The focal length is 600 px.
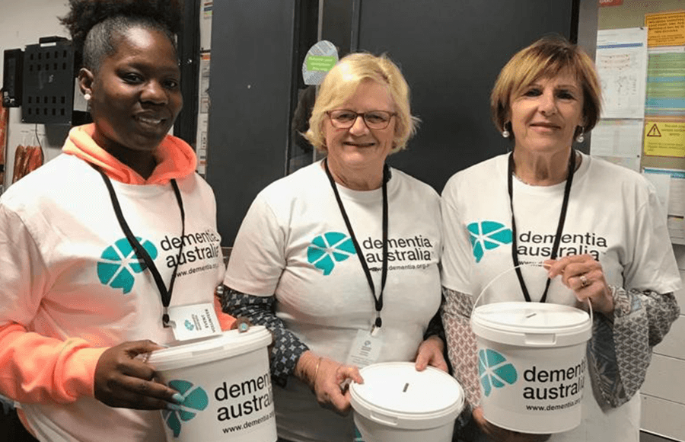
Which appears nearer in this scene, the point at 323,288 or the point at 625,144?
the point at 323,288

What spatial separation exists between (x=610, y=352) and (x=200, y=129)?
7.25 ft

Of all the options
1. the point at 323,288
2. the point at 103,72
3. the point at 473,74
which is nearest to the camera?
the point at 103,72

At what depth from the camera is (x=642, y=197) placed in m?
1.49

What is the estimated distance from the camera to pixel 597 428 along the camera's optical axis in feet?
4.86

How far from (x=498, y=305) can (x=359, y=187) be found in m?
0.47

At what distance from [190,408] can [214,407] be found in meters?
0.04

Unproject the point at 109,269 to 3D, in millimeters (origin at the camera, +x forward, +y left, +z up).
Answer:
(1129, 439, -91)

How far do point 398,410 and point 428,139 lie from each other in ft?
3.53

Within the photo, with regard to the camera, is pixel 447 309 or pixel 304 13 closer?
pixel 447 309

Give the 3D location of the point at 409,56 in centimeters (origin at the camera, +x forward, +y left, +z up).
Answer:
(202, -23, 55)

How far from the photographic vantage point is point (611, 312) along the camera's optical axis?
140 cm

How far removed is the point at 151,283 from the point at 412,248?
67 cm

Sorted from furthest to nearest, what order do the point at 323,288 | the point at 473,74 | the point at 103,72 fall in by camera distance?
the point at 473,74 > the point at 323,288 > the point at 103,72

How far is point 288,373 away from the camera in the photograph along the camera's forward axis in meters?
1.46

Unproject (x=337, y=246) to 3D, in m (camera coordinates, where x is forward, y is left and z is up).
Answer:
(1.49, 0.01, -0.06)

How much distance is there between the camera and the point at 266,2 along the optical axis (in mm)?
2199

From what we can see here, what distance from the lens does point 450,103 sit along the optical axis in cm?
200

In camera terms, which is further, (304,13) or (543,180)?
(304,13)

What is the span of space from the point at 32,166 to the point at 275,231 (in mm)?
2677

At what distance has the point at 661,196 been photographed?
2223 millimetres

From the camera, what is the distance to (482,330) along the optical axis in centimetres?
130

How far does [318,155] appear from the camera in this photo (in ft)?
7.57
